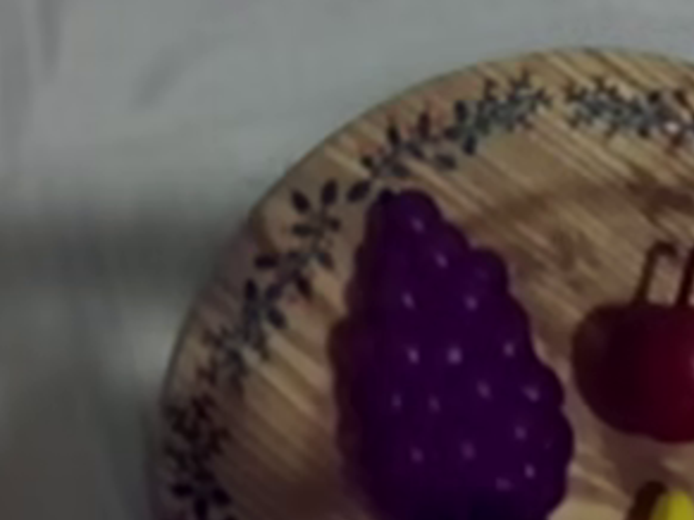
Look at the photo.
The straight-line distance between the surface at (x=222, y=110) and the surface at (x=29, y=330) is eleven centimetres.
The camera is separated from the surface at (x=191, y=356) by thirty-one centimetres.
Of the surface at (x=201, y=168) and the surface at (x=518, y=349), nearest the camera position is the surface at (x=518, y=349).
